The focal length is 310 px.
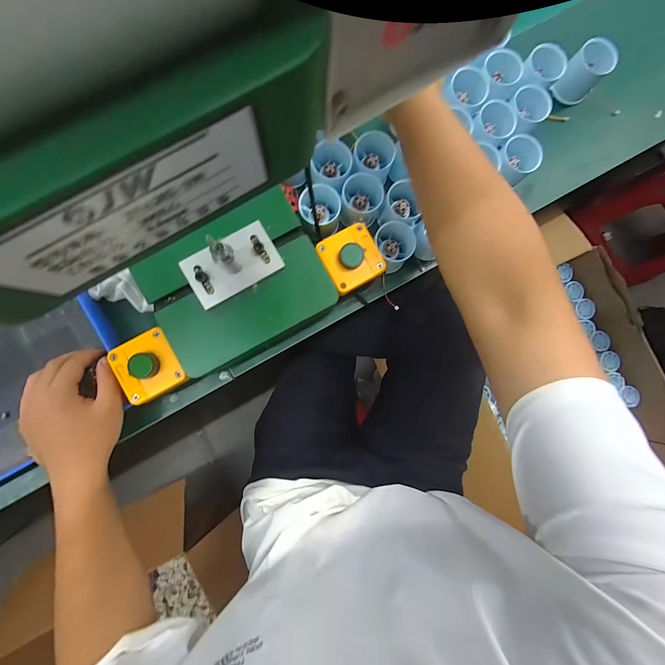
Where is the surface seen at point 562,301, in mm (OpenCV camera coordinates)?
(184, -25, 247)

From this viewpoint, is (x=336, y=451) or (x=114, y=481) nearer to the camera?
(x=336, y=451)

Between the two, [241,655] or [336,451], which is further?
[336,451]

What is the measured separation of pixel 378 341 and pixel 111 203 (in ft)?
1.446

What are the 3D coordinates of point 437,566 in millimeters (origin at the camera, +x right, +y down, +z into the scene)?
(91, 203, 267)

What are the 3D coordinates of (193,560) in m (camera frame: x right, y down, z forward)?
(-0.318, 0.521, 0.706)

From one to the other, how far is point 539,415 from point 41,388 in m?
0.461

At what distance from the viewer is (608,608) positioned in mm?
155

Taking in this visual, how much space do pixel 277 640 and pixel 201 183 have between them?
343mm

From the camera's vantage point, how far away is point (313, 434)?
0.569 m

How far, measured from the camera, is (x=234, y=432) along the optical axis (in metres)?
1.155

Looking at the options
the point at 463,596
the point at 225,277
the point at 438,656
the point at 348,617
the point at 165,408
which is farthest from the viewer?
the point at 165,408

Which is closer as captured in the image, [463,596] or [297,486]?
[463,596]

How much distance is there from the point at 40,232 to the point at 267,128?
0.060 meters

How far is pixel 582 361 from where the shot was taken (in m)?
0.232

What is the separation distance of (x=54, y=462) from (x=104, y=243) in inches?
13.96

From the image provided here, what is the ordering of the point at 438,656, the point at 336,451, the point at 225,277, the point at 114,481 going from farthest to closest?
the point at 114,481, the point at 336,451, the point at 225,277, the point at 438,656

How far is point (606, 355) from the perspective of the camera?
87.6 centimetres

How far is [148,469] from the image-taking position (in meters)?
1.041

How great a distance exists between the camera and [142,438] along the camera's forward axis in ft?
3.383

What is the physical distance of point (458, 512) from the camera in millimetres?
328

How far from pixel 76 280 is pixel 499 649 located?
281mm

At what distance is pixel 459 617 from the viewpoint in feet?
0.699
